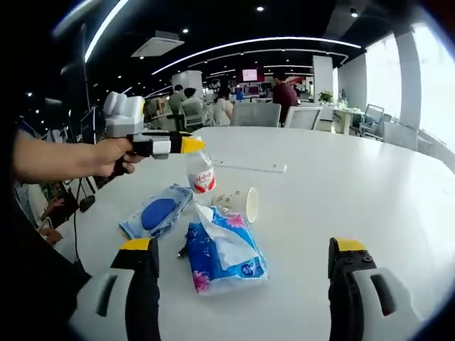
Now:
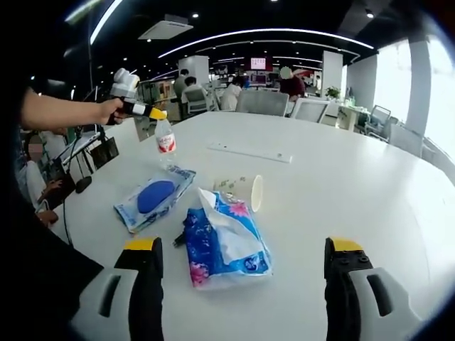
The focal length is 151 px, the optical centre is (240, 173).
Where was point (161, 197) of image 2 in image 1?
[163, 213]
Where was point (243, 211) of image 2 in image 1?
[239, 223]
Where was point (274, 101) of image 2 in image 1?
[267, 112]
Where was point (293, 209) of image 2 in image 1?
[289, 217]
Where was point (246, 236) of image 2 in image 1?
[241, 245]
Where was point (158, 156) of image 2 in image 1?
[158, 175]
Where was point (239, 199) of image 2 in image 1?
[235, 212]
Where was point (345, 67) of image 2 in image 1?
[336, 69]
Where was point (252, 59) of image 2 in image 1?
[244, 71]
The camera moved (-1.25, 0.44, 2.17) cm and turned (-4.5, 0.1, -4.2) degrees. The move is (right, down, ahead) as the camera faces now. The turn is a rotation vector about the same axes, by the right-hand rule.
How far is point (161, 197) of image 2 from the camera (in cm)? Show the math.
In image 1: (163, 213)
Lens distortion: too large to triangulate
Depth by eye ≈ 32.0 cm
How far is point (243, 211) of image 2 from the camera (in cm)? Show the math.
In image 1: (239, 223)
Lens distortion: small
Without the rotation = (239, 223) rotated by (4.5, -0.1, 4.2) degrees = (236, 210)
Disparity in x = 236 − 243 = -7 px, too small to triangulate
Depth by eye ≈ 24.0 cm
